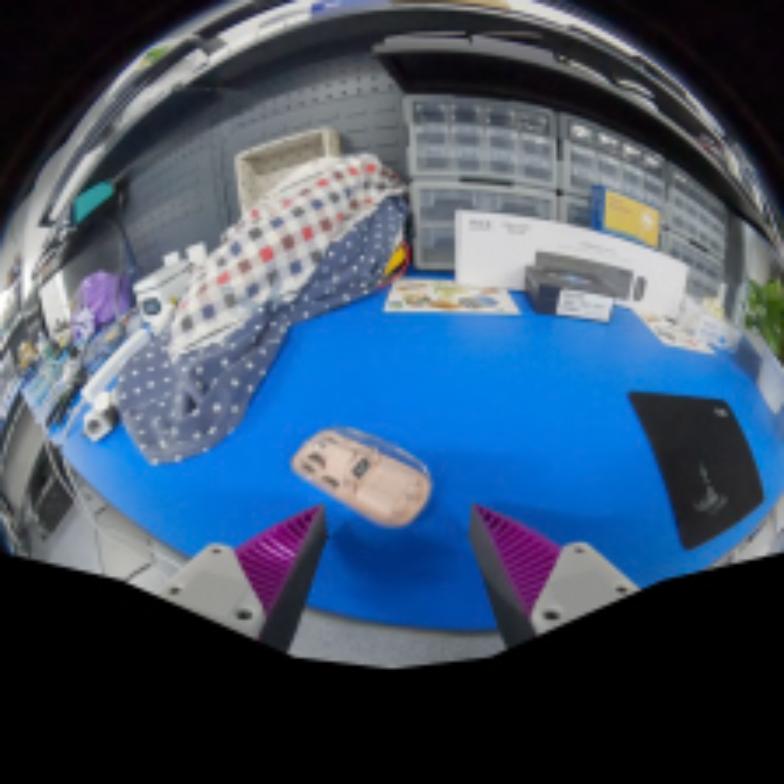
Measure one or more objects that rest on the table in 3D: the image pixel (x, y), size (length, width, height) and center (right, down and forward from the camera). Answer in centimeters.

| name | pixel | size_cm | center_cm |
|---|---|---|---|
| beige computer mouse | [351, 467] | [11.0, 6.2, 1.8] | [-2.2, 5.9, 23.0] |

